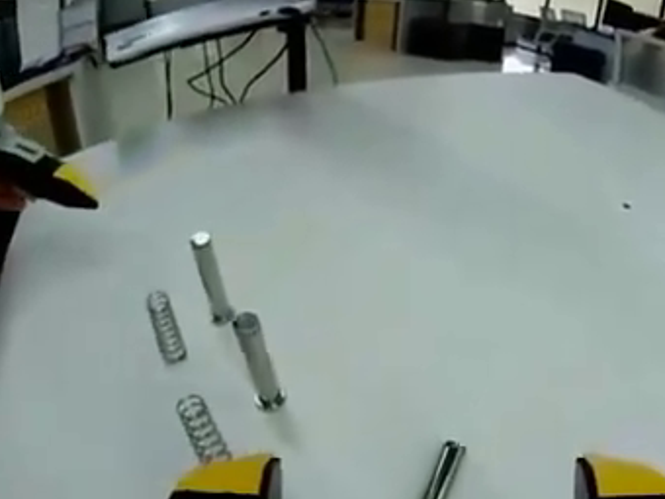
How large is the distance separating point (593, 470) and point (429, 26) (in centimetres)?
517.1

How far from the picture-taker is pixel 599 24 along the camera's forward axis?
3.77 metres

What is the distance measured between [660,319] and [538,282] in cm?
9.5

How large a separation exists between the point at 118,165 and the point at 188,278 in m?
0.28

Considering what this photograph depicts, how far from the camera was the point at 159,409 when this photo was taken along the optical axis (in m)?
0.20

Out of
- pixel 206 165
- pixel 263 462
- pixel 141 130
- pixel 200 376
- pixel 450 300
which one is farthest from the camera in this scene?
pixel 141 130

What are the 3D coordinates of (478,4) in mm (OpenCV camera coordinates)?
(1657, -3132, 4349)

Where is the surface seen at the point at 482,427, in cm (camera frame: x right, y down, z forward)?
(6.9, 8.5, 17.6)

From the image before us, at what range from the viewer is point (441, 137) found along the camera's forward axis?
468 mm

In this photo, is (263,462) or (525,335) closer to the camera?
(263,462)

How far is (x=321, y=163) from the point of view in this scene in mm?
418

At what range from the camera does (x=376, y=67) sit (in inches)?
150.51

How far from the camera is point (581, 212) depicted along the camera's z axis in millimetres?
333

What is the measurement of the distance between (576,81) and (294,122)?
29.59 inches

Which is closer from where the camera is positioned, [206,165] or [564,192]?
[564,192]

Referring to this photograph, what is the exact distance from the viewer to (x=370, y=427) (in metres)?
0.18

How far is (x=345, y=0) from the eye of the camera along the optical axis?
4.96m

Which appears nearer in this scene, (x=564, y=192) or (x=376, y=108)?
(x=564, y=192)

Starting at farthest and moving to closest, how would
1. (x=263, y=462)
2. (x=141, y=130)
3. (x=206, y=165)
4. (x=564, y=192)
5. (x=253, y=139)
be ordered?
1. (x=141, y=130)
2. (x=253, y=139)
3. (x=206, y=165)
4. (x=564, y=192)
5. (x=263, y=462)

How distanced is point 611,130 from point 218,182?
0.59 meters

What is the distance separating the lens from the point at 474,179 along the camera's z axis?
0.38m

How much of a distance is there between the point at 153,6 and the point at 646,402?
5.66 metres

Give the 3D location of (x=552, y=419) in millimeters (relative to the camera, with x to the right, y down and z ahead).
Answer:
(107, 85, 173)
